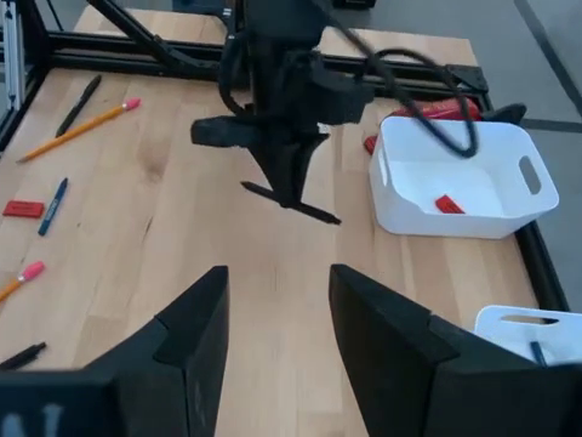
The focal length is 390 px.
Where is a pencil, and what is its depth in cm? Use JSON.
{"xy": [34, 268], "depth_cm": 45.8}
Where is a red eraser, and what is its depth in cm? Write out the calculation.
Position in the image: (21, 208)
Endpoints: (7, 207), (43, 210)
Size in pixels = sqrt((43 - 7)^2 + (210 - 207)^2) = 36 px
Real size: about 4.8 cm
Distance = focal length * real size / size in pixels = 390 * 4.8 / 36 = 52.0 cm
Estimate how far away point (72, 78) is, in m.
0.65
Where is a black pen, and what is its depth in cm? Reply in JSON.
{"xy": [91, 89], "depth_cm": 63.3}
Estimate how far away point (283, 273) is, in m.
0.48
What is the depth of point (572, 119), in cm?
195.1
